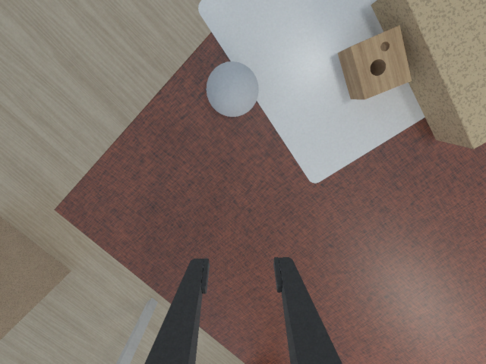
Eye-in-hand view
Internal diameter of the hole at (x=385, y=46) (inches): 0.4 in
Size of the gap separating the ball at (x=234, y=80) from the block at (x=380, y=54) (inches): 4.3 in
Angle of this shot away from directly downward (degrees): 18 degrees
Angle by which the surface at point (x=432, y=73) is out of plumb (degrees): 0 degrees
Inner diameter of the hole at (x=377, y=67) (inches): 0.7 in
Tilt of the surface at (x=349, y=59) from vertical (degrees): 1 degree
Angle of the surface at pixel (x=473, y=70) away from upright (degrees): 90 degrees
